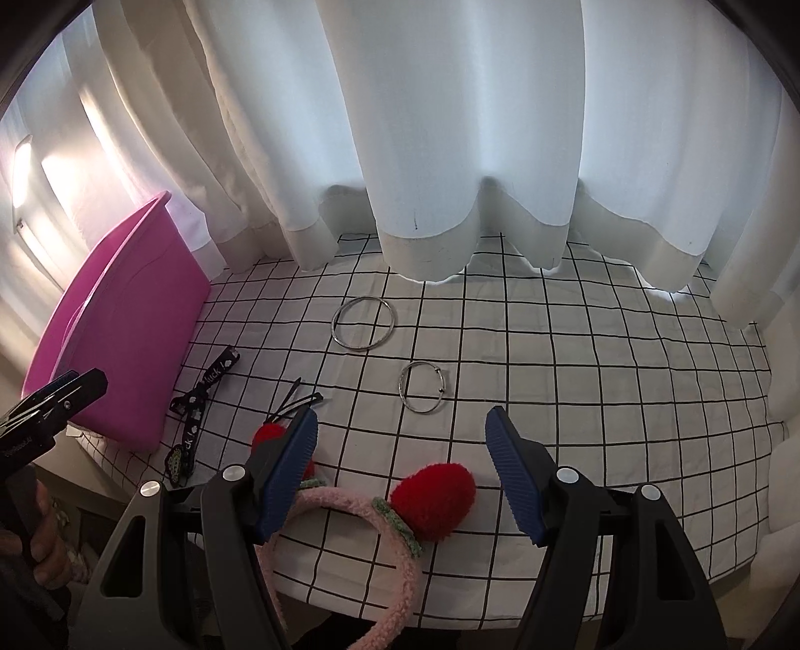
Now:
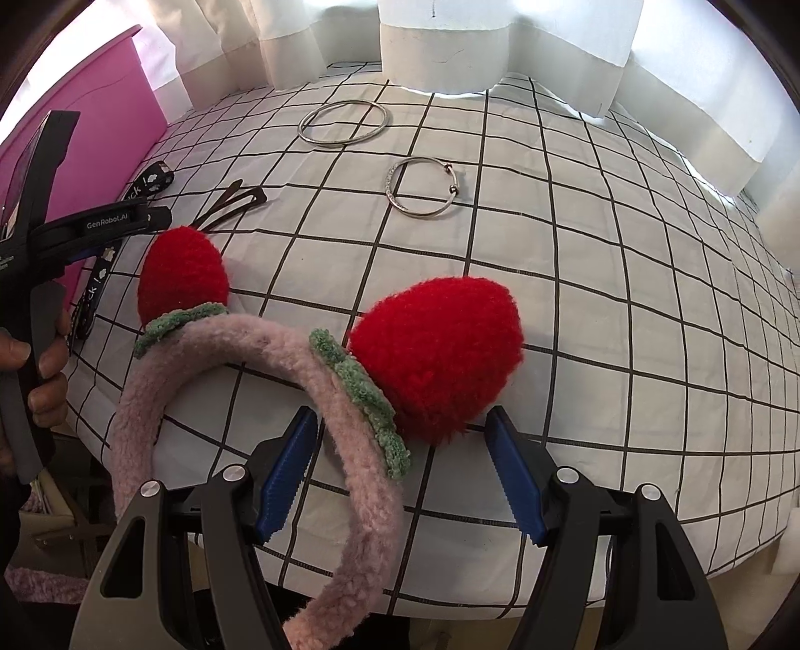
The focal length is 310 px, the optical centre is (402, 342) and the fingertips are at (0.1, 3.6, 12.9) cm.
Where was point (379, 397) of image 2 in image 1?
[406, 529]
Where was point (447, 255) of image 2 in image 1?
[439, 439]
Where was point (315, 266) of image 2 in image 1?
[363, 450]
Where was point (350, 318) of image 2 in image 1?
[387, 481]
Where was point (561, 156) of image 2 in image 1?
[519, 331]
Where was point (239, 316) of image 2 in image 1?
[332, 488]
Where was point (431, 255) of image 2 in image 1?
[430, 439]
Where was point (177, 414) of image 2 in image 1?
[289, 533]
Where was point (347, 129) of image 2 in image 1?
[367, 331]
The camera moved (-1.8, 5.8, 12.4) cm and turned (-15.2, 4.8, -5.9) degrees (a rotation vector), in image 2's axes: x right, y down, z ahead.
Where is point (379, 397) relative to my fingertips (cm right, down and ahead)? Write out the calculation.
Same point in image 1: (406, 529)
Lens distortion: too large to triangulate
Depth ~ 8.7 cm
Right of the camera = (x - centre x) * depth / focal length = (379 - 402) * 8.7 / 310 = -0.6 cm
Down from the camera = (y - centre y) * depth / focal length = (397 - 342) * 8.7 / 310 = 1.5 cm
Offset = (right, down, depth) - fingertips = (-0.6, 1.5, 8.7) - (0.1, 3.6, 12.9) = (-0.7, -2.1, -4.2) cm
Is that point where the fingertips would close? no
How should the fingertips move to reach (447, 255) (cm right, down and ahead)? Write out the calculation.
Same point in image 1: (439, 439)
Lens distortion: too large to triangulate
Depth ~ 14.8 cm
Right of the camera ~ 2.2 cm
Down from the camera ~ -4.3 cm
Offset = (right, down, depth) - fingertips = (2.2, -4.3, 14.8) - (0.1, 3.6, 12.9) = (2.1, -7.9, 1.9) cm
Is that point where the fingertips would close? no
